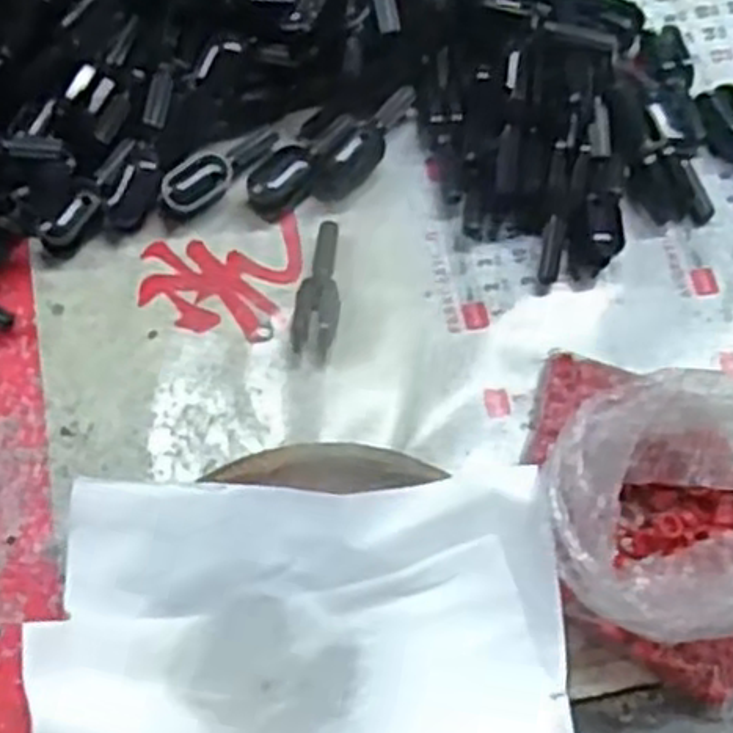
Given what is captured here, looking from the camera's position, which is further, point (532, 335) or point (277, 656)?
point (532, 335)

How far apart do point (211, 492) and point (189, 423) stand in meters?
0.034

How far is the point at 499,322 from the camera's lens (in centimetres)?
31.5

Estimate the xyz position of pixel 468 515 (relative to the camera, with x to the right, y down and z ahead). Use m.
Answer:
(0.026, 0.038, 0.262)

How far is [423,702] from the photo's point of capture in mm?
253

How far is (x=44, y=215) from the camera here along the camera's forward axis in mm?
313

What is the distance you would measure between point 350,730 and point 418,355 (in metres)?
0.112

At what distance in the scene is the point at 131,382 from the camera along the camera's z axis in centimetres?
29.8

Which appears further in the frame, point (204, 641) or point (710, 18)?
point (710, 18)

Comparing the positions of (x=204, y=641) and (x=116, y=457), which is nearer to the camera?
(x=204, y=641)

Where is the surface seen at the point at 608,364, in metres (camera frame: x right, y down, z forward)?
(0.069, 0.000, 0.304)

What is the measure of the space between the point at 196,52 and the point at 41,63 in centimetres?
4.6

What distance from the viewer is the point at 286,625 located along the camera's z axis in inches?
10.47

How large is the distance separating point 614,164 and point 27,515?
0.204 meters

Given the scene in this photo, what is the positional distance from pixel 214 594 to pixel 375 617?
0.140 ft

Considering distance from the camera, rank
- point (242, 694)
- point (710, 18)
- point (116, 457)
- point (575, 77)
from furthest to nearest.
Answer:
point (710, 18)
point (575, 77)
point (116, 457)
point (242, 694)

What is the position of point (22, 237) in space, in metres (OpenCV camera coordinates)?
(-0.105, -0.039, 0.313)

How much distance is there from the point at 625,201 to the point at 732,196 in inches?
1.37

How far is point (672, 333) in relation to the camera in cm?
31.7

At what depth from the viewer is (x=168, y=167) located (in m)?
0.317

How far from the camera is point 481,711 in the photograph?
24.9cm

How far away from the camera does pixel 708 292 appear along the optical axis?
1.064 feet

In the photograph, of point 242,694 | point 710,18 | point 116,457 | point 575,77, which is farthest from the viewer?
point 710,18
